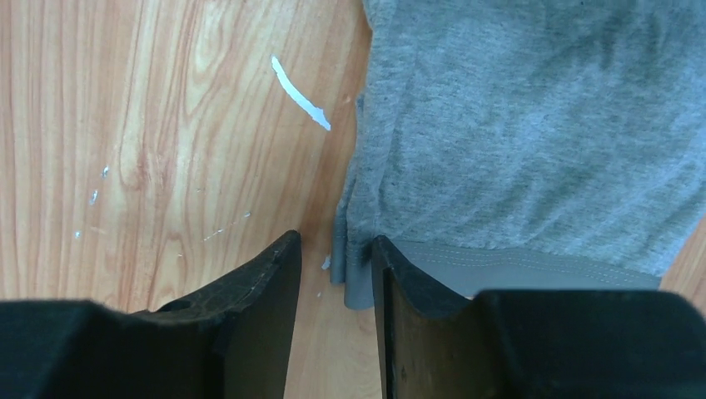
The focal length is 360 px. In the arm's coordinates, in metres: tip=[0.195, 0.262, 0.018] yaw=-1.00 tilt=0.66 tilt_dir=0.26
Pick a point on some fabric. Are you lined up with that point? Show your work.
Fabric: pixel (528, 174)
Where the gripper would land if it went straight down: (334, 238)
Gap right in the image ~ 0.085 m
Gap up in the image ~ 0.024 m
Image right, in the arm's axes = (cos(yaw), sin(yaw)) = (cos(-1.00), sin(-1.00)) = (0.540, -0.841)
Image up, in the arm's axes = (-sin(yaw), cos(yaw)) = (0.841, 0.540)
Move = gap right * image right + gap up * image up = 0.085 * (0.540, -0.841) + 0.024 * (0.841, 0.540) = (0.066, -0.059) m
Goal = tip + move = (0.195, 0.262) + (0.066, -0.059) = (0.261, 0.203) m
Distance to move = sqrt(0.066**2 + (-0.059)**2) = 0.089 m
Lined up (within 0.02 m)? 0.089 >= 0.02, so no
